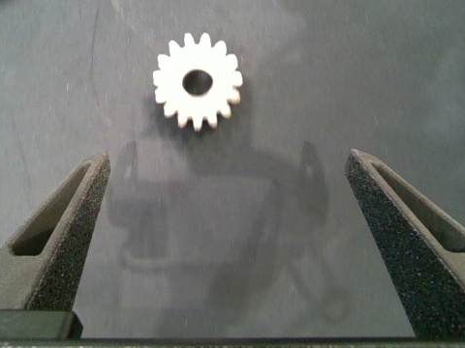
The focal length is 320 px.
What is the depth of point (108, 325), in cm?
21.4
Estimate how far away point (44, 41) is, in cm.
17.0
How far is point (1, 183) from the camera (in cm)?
19.0
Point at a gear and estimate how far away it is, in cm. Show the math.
Pixel: (204, 72)
Opposite edges: (190, 33), (204, 119)
Span in the image = sqrt((204 - 190)^2 + (119 - 33)^2) = 87 px
Real span: about 4.0 cm
Distance from the camera = focal length * real span / span in the image = 320 * 4.0 / 87 = 14.7 cm
